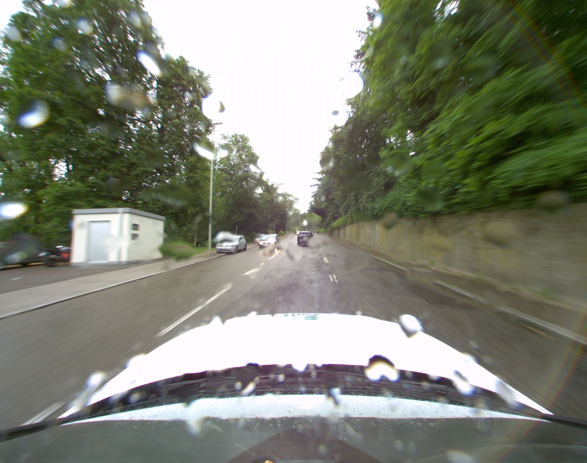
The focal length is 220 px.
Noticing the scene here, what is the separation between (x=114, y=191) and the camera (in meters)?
18.4

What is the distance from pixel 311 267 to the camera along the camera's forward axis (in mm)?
9245

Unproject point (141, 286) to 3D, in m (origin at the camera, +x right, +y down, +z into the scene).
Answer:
(-4.82, 1.71, 6.80)

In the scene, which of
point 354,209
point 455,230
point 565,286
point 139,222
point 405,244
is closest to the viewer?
point 565,286

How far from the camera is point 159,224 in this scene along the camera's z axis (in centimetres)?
1463

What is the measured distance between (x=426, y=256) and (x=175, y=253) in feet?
52.8

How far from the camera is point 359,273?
7823 millimetres

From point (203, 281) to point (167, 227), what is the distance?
13.7m

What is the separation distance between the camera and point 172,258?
46.4 feet

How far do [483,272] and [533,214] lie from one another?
2.03 m

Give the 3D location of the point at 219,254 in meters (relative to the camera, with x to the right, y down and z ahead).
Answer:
(-5.85, 1.80, 16.36)

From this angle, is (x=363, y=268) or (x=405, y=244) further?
(x=405, y=244)

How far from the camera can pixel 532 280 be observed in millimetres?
4750

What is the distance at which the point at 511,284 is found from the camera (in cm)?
521

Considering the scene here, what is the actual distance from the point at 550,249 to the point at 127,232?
53.3 ft

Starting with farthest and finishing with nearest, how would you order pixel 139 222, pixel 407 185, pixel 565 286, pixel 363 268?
pixel 139 222
pixel 407 185
pixel 363 268
pixel 565 286

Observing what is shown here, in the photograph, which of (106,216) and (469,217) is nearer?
(469,217)

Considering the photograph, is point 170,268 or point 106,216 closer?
point 170,268

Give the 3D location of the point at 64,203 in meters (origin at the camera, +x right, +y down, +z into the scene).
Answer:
(-16.14, -1.81, 15.21)

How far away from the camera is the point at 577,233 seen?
12.9ft

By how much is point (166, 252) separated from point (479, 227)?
60.3ft

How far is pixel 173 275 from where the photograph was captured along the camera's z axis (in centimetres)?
858

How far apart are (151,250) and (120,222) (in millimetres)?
2478
